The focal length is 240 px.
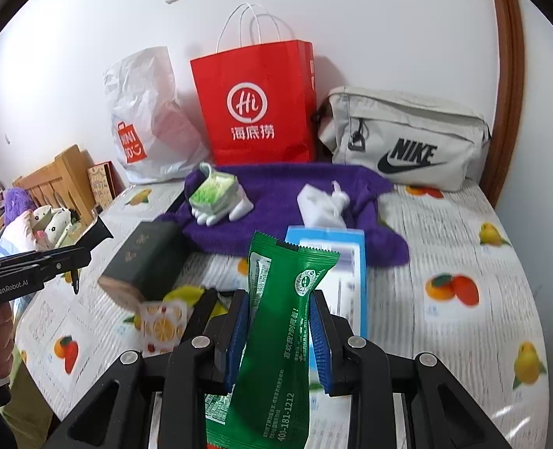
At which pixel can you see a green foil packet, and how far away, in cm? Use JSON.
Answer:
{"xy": [282, 333], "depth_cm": 10.0}

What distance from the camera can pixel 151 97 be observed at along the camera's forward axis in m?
0.395

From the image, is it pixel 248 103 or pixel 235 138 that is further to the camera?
pixel 235 138

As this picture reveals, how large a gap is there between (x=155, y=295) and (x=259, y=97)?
382 millimetres

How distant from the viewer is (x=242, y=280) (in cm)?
29.7

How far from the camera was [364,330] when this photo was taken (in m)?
0.172

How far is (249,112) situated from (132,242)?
32.3cm

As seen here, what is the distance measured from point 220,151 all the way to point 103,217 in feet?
1.083

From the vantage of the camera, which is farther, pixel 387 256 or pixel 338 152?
pixel 338 152

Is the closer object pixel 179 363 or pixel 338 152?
pixel 179 363

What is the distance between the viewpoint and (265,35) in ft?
1.390

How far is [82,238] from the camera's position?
0.186 metres

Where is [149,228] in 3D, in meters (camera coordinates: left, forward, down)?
(0.179, 0.303, 0.004)

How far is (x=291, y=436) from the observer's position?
0.225 ft

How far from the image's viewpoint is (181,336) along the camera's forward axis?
21.3cm

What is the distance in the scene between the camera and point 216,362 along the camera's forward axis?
6.6cm

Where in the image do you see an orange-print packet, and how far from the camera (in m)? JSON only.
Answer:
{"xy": [161, 321], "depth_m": 0.218}

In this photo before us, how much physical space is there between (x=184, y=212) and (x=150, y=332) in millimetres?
229

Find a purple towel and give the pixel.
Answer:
(293, 205)

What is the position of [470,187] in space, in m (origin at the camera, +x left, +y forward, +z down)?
(-0.445, 0.412, -0.092)
